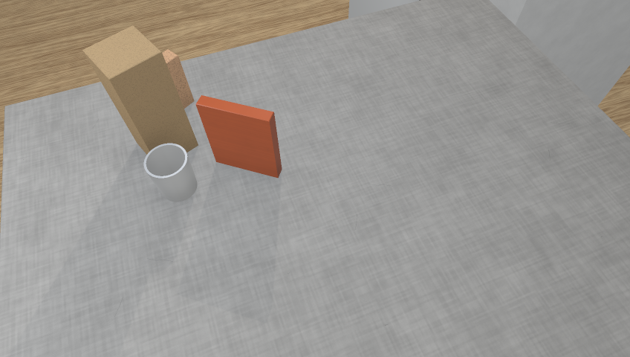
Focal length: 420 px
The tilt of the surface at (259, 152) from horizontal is 90 degrees.
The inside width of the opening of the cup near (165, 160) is 2 in.
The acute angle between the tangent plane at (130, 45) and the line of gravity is 90 degrees.
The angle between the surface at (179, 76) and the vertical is 0 degrees.
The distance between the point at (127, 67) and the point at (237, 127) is 6 in.
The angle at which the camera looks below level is 57 degrees.
